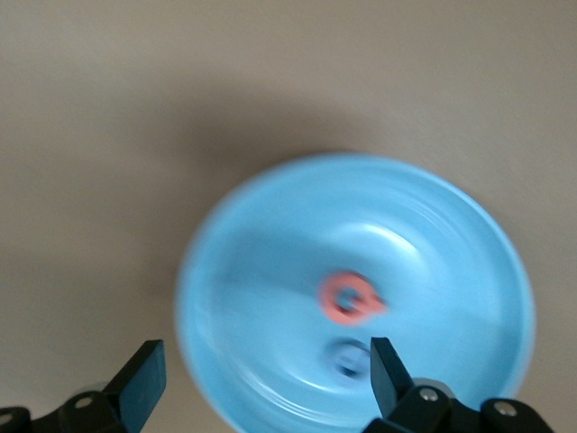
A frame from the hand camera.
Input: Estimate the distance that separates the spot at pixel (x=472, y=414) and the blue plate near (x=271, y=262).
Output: 5.2 inches
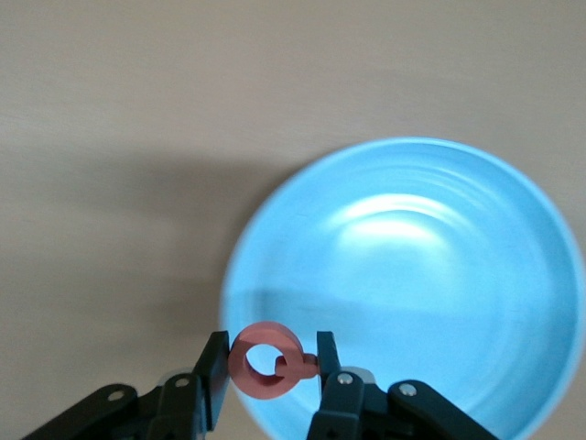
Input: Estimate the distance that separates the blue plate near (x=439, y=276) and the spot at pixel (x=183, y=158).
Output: 6.5 inches
